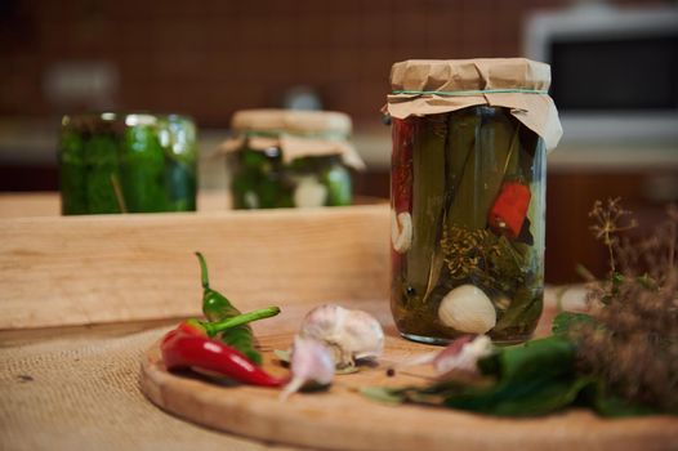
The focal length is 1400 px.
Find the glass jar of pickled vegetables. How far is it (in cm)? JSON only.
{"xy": [469, 197], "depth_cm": 79.3}
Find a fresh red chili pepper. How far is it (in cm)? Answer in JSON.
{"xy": [212, 358], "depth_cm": 71.7}
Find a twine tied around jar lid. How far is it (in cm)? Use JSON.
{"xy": [477, 90], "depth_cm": 78.8}
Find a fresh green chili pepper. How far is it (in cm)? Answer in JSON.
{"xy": [226, 312], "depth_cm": 83.6}
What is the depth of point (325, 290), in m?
0.98
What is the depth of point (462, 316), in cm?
79.2
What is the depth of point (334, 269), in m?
0.98
